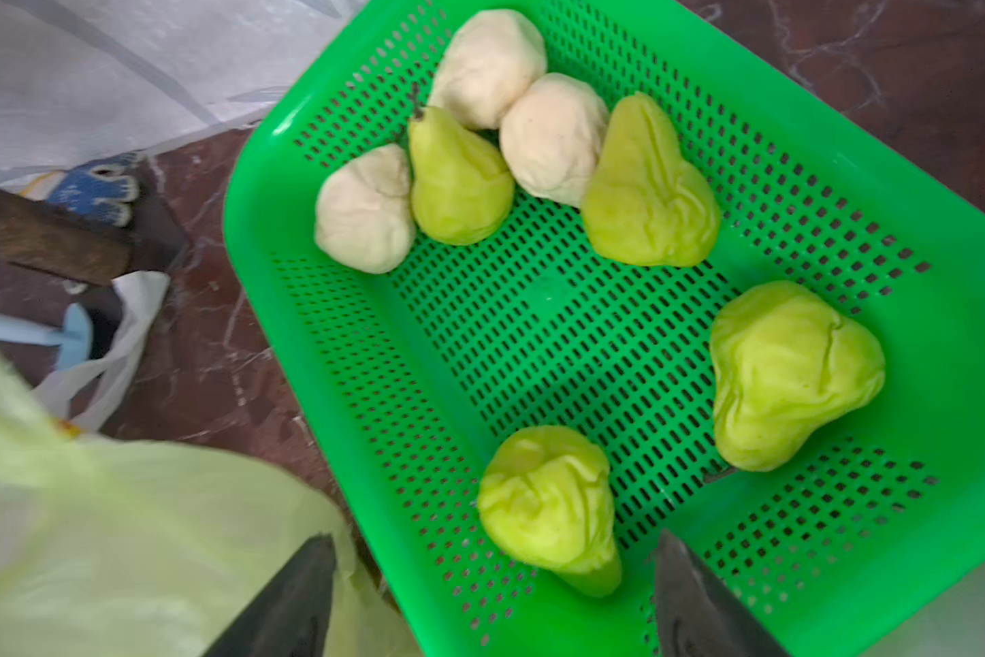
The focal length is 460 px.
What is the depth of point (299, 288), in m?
0.295
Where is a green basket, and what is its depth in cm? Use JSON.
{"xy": [983, 308], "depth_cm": 16.3}
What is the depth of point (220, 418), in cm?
39.4
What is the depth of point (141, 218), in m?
0.485
